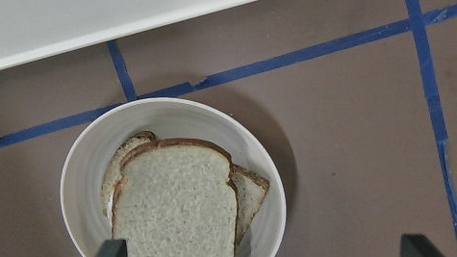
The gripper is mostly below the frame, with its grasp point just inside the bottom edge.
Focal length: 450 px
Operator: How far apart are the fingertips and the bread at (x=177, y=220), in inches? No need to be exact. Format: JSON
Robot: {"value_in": 9}
